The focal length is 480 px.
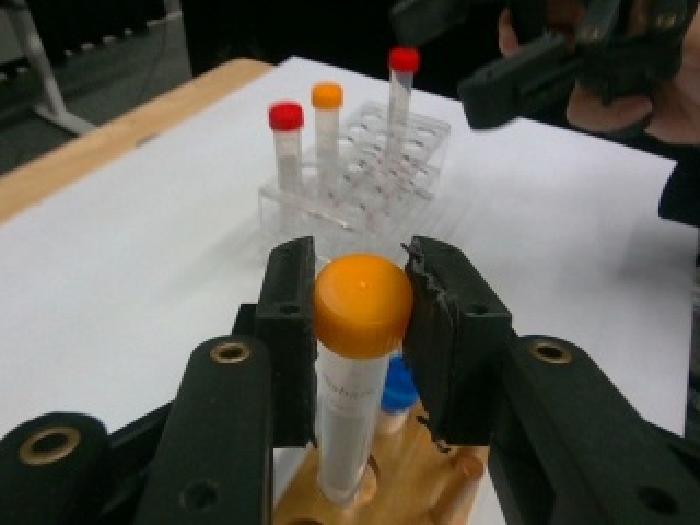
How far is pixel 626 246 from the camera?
1.337 feet

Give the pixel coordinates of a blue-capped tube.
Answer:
(394, 388)

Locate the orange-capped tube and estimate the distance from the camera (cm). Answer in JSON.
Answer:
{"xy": [359, 362], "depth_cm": 9.0}

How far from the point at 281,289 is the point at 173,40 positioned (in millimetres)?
2626

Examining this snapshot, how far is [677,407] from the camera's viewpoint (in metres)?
0.30

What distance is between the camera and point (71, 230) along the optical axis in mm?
378

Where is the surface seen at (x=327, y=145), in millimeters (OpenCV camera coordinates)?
(-17, -84, 341)

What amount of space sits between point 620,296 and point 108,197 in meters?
0.43

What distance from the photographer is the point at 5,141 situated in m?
1.59

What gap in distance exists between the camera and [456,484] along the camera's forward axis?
0.20 metres

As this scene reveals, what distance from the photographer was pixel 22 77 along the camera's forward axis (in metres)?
1.94

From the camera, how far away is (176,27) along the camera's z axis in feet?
7.96

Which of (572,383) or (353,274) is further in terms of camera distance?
(353,274)

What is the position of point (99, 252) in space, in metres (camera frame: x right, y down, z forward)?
(-0.198, -0.008, 0.362)

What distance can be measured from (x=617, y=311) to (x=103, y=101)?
1993mm

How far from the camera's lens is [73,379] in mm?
282

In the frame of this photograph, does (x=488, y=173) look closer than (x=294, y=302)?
No

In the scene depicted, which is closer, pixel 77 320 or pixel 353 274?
pixel 353 274

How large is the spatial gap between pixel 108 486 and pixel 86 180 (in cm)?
44.2
